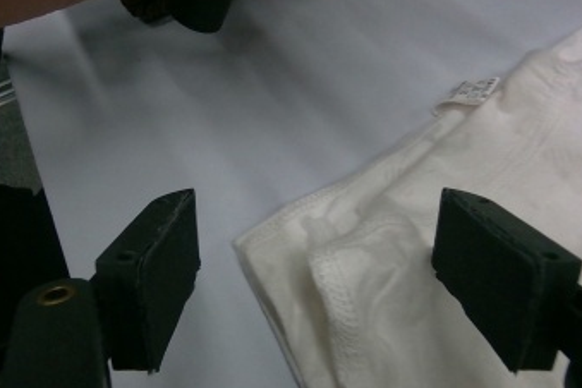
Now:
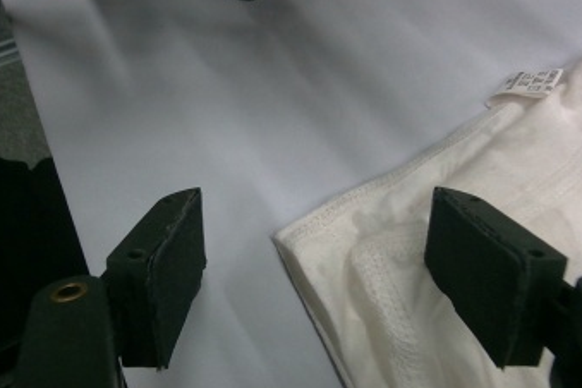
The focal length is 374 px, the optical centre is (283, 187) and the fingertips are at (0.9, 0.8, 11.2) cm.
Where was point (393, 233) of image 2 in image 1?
[339, 234]
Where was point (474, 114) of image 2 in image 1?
[423, 121]
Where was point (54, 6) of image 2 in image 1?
[46, 45]
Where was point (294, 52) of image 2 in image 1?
[261, 73]
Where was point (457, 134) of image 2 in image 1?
[404, 142]
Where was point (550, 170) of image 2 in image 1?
[484, 170]
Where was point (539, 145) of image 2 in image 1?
[476, 148]
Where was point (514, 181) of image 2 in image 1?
[450, 182]
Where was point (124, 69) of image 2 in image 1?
[106, 97]
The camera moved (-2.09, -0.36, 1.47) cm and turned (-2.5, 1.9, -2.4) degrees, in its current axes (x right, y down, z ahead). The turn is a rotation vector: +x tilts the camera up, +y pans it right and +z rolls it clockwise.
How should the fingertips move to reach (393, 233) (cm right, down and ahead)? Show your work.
Same point in image 1: (339, 234)
Lens distortion: small
Corrected for the turn = (339, 234) rotated by (2.5, -1.9, 2.4) degrees = (324, 219)
Parallax in x = 324 - 393 = -69 px
Pixels from centre = 324 - 283 = 41 px
Depth = (focal length * move right - pixels from centre * move ahead) / parallax = (374 * (-2.09) - 41 * 1.47) / (-69) = (-781.66 - 60.27) / (-69) = -841.93 / (-69) = 12.2 cm
Right of the camera = (x - centre x) * depth / focal length = (393 - 283) * 12.2 / 374 = 3.6 cm
Down from the camera = (y - centre y) * depth / focal length = (233 - 187) * 12.2 / 374 = 1.5 cm
Offset = (right, down, depth) - fingertips = (3.6, 1.5, 12.2) - (0.9, 0.8, 11.2) = (2.7, 0.7, 1.0) cm
Between the fingers? maybe
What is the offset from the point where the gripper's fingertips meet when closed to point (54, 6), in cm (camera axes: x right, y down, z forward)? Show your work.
Same point in image 1: (46, 45)
Lens distortion: small
Corrected for the turn = (46, 45) rotated by (2.5, -1.9, 2.4) degrees = (30, 12)
Parallax in x = 30 - 54 = -24 px
Pixels from centre = 30 - 283 = -253 px
Depth = (focal length * move right - pixels from centre * move ahead) / parallax = (374 * (-2.09) - (-253) * 1.47) / (-24) = (-781.66 - (-371.91)) / (-24) = -409.75 / (-24) = 17.1 cm
Right of the camera: about -10.6 cm
Down from the camera: about -8.4 cm
Offset = (right, down, depth) - fingertips = (-10.6, -8.4, 17.1) - (0.9, 0.8, 11.2) = (-11.5, -9.2, 5.9) cm
Between the fingers? no
